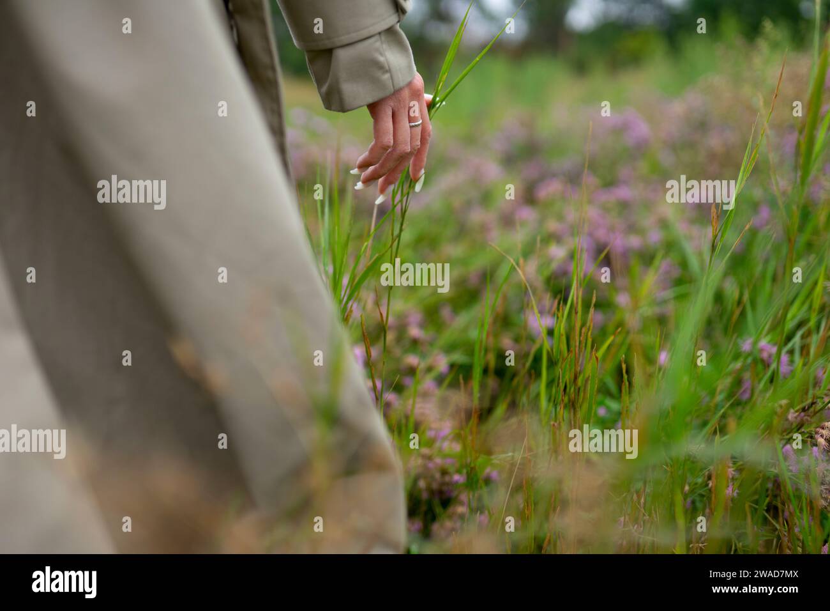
Of the spot at x=211, y=209 and the sleeve cuff @ x=362, y=69, which is a longer way from the camera?
sleeve cuff @ x=362, y=69
I want to know how far the spot at x=188, y=342 is from the camera. In meters, please.
0.975
Guess how far the spot at x=266, y=46 is from the lens. In meters, please.
1.113
From where this photo was taken, how far away is the spot at x=267, y=416 (meters)?
0.959
How far from the sleeve cuff @ x=362, y=69 is the spot at x=211, y=209 (meters)?
0.303
